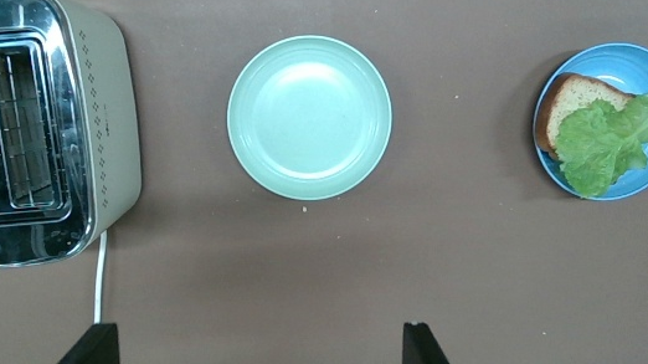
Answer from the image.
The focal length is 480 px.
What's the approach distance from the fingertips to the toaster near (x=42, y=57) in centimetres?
25.1 cm
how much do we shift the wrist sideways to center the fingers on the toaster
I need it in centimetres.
Left: 20.2 cm
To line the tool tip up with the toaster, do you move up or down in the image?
Up
